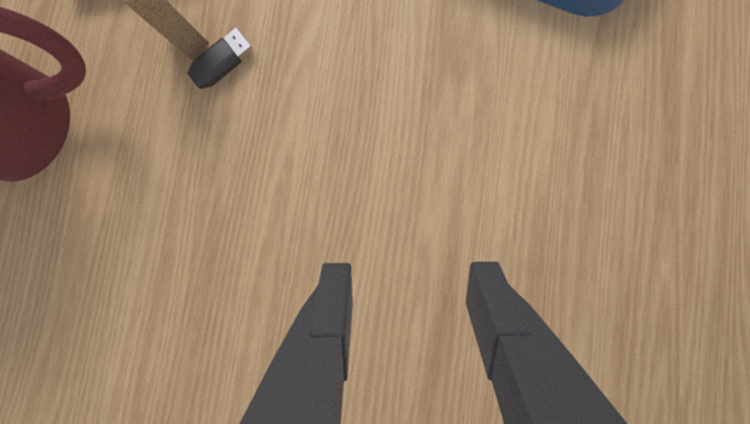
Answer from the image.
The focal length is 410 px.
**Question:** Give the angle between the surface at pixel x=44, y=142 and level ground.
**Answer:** 87 deg

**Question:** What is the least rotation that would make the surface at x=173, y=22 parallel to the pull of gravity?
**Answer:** 0 deg

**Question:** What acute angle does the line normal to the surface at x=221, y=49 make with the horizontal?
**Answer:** 90 deg

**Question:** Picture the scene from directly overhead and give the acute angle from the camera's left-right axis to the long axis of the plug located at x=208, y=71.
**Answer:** 38 deg

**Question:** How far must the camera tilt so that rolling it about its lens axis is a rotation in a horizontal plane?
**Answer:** 12 deg

